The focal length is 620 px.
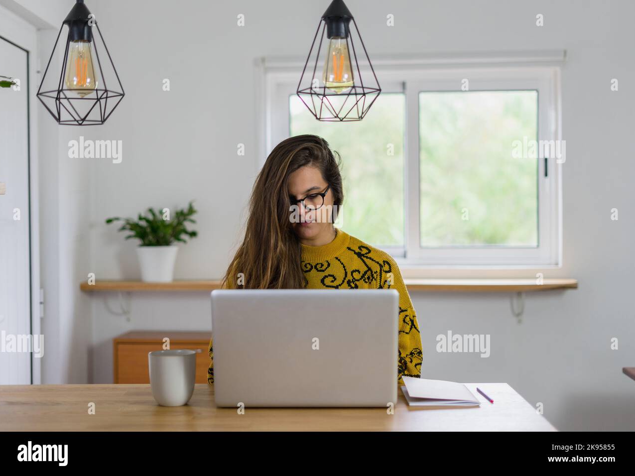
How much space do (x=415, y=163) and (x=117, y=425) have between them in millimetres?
2243

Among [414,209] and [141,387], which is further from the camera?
[414,209]

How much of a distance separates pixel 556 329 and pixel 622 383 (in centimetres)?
40

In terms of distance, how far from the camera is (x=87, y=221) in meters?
3.12

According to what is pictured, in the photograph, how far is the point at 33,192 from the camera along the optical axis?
274cm

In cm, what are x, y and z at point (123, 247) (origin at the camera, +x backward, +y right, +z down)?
(-318, -99, 5)

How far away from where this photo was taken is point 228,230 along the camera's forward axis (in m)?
3.11

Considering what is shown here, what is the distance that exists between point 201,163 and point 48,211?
0.75 m

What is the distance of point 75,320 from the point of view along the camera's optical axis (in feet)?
9.82

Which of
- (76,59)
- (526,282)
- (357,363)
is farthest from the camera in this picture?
(526,282)

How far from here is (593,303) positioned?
299cm

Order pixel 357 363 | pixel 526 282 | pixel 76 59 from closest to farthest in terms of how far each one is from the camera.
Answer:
pixel 357 363, pixel 76 59, pixel 526 282

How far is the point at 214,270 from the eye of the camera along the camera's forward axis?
3.14 metres

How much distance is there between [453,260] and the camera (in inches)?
124

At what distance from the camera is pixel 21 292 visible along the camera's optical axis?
2.66 meters

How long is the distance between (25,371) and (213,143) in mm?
1350

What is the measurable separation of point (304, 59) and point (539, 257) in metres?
1.52

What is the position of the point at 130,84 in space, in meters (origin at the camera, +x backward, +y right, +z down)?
(-3.12, -0.94, -0.77)

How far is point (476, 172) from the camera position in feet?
10.3

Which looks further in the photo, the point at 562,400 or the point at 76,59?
the point at 562,400

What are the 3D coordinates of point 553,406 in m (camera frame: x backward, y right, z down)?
(-3.00, 1.13, 0.81)

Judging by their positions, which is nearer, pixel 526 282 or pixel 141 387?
pixel 141 387
